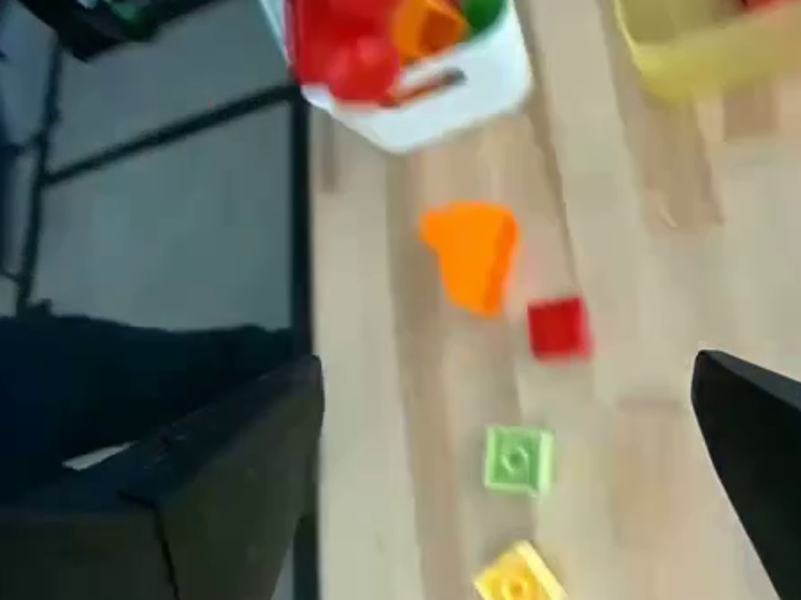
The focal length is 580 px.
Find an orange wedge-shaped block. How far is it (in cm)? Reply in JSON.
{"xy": [473, 228], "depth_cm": 34.6}
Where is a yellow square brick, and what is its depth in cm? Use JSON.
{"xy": [515, 584], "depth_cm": 29.5}
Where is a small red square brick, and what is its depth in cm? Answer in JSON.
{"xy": [560, 323], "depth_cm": 32.4}
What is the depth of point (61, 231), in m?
1.90
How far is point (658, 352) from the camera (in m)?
0.32
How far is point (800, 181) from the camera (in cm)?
31.5
